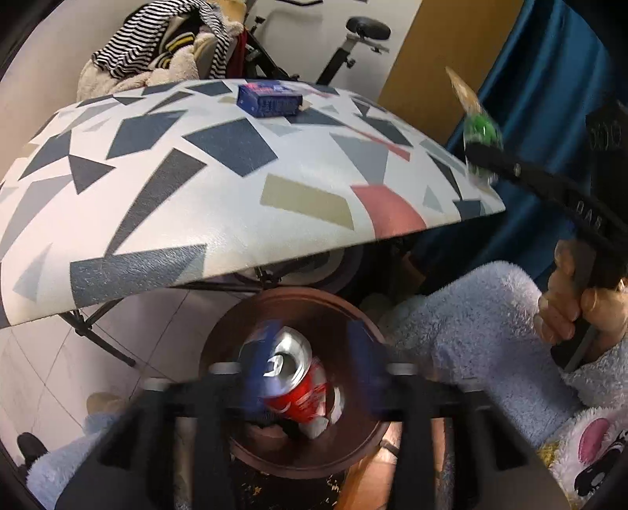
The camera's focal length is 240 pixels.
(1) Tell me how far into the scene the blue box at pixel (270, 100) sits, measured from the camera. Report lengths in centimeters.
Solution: Roughly 30.6 cm.
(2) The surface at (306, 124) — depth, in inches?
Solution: That's 13.4 in.
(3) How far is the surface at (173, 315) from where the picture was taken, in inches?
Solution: Roughly 22.7 in from the viewpoint.
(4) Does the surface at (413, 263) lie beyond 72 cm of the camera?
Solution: yes
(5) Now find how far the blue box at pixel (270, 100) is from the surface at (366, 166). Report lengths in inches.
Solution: About 7.1 in.
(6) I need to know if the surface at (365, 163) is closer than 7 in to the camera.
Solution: no
